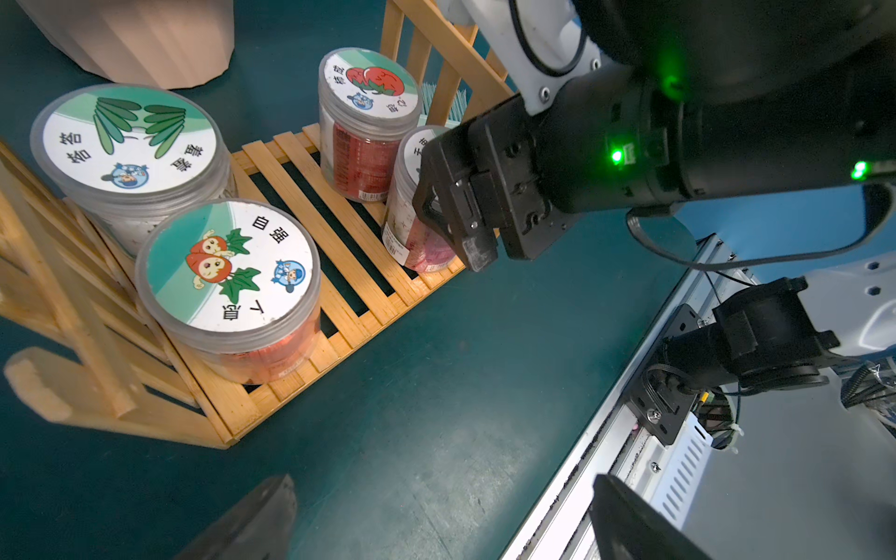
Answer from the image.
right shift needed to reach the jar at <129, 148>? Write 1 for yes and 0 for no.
0
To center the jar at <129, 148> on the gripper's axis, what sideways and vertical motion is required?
In the tool frame, pointing the fingers straight at the jar at <129, 148> calls for a shift of 0.17 m left and 0.08 m up.
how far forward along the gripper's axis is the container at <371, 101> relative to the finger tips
0.22 m from the fingertips.
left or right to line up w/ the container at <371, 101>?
My answer: left.
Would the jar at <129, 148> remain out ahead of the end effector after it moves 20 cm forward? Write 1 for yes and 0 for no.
0
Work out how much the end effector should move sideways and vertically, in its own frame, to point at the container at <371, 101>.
Move the gripper 0.05 m left and 0.11 m up.
